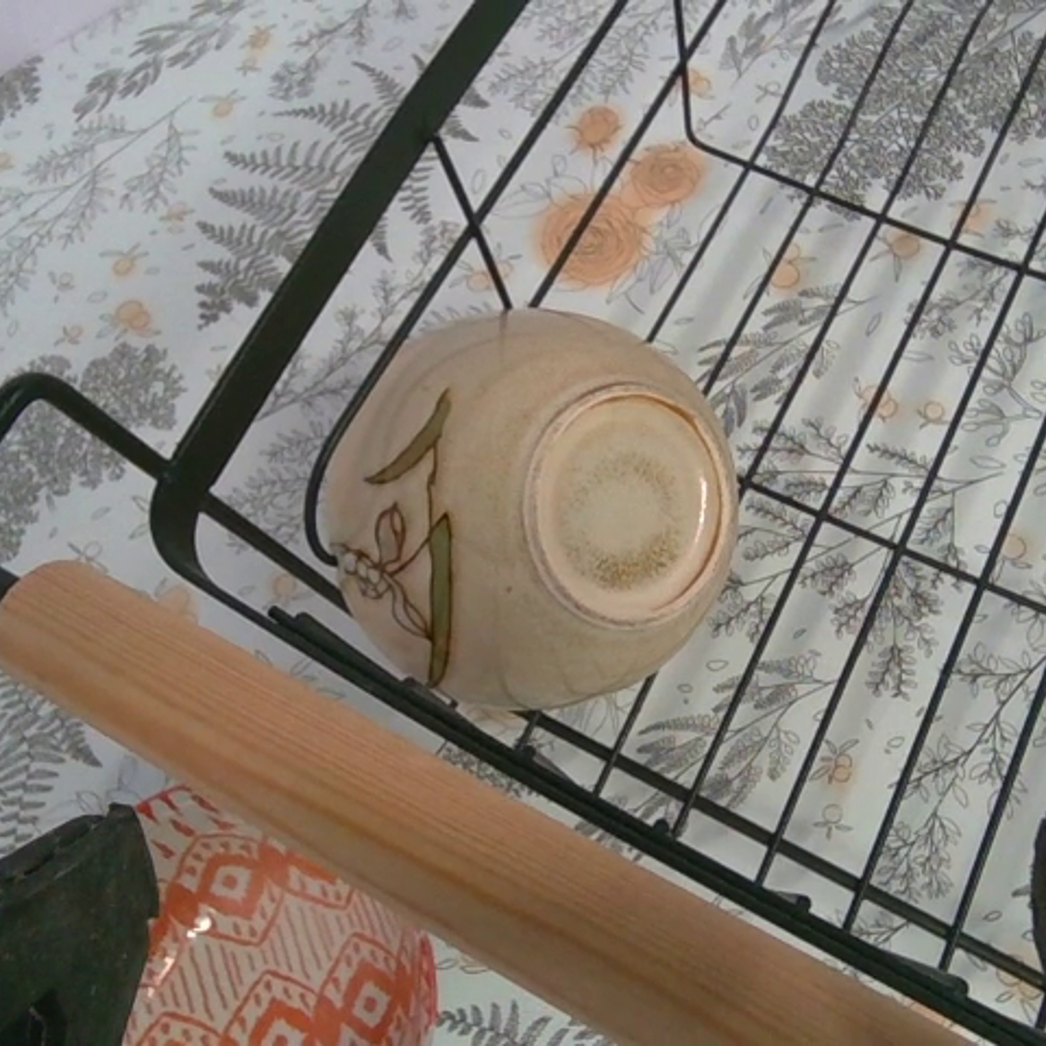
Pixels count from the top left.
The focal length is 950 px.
For someone behind the camera facing the same way, is the dish rack near [881, 909] on their right-hand side? yes
If the camera had to face away from the orange patterned bowl near [284, 959], which way would it rotate, right or left? right
